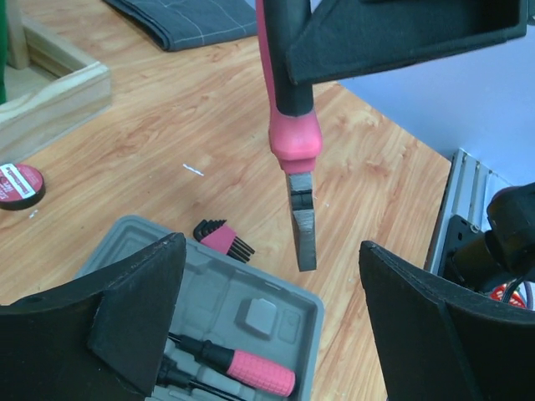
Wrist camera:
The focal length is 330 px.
Input: In a left-right flipped copy of this picture, which side would the thin screwdriver at (170, 375) be on relative to the pink-handled screwdriver at (253, 371), left or right?
Output: right
Input: To slide the pink-handled screwdriver at (253, 371) away from the thin screwdriver at (170, 375), which way should I push it, left or right, from the camera's view?
Output: right
